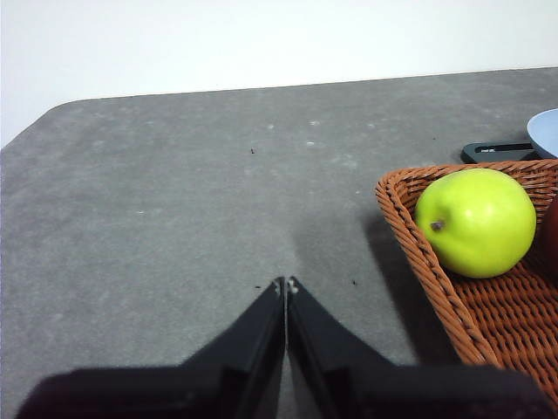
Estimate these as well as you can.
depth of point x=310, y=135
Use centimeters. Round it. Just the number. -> 54
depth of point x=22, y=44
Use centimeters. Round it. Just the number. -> 66
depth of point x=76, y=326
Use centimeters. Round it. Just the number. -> 27
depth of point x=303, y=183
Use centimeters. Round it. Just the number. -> 43
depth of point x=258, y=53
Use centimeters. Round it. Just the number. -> 71
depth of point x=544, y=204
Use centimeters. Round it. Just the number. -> 31
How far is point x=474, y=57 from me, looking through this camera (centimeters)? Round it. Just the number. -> 75
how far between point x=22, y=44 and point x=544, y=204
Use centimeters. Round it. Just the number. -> 78
